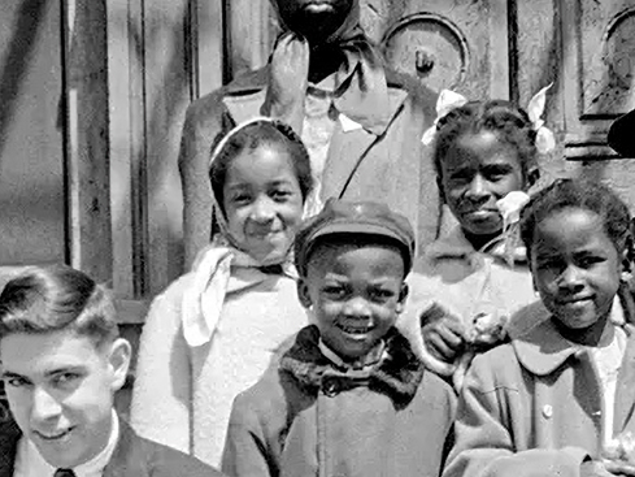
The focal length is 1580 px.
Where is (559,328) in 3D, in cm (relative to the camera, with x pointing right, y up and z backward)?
(51, -19, -336)

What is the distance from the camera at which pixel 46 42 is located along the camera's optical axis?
4.96m

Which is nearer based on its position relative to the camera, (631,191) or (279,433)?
(279,433)

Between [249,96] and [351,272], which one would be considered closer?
[351,272]

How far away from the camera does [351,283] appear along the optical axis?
127 inches

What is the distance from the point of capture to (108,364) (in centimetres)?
318

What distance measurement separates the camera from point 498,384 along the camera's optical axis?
330 centimetres

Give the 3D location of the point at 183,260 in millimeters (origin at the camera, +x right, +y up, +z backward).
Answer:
(-395, -65, -4662)

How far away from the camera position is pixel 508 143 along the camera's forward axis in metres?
3.57

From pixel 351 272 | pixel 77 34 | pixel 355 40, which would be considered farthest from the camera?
pixel 77 34

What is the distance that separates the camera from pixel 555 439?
3260 mm

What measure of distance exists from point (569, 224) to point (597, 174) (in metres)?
1.52

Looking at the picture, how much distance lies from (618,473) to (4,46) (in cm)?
266

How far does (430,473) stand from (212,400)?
21.4 inches

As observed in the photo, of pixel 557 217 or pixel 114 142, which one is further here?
pixel 114 142

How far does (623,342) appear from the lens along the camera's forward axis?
3.40 metres

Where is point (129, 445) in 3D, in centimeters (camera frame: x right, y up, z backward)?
(-38, -42, -318)

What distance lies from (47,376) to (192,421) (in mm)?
547

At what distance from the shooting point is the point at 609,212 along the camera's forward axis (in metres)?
3.27

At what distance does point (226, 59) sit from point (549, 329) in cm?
170

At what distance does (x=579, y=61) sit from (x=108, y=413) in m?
2.17

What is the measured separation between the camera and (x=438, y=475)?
3280 millimetres

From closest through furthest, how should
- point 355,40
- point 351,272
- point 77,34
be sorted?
point 351,272 → point 355,40 → point 77,34
